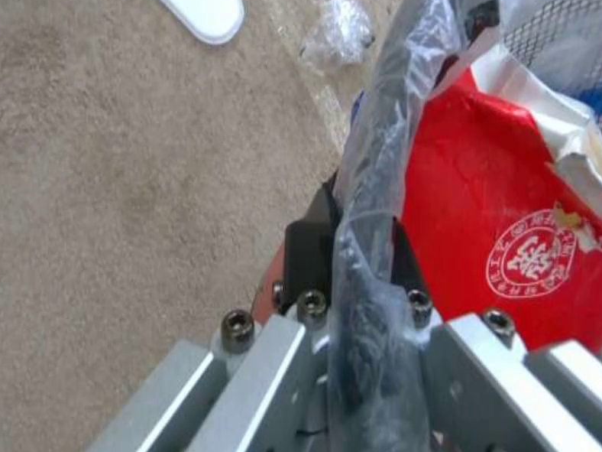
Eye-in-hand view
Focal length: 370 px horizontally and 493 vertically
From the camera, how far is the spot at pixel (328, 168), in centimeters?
Roughly 51.4cm from the viewpoint.
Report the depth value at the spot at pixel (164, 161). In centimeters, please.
40.2cm.
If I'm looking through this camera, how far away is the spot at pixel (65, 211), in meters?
0.347m, roughly.
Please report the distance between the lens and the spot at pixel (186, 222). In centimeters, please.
Around 40.2cm.
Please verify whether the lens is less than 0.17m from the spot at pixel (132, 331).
no
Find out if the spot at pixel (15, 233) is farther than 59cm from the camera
no
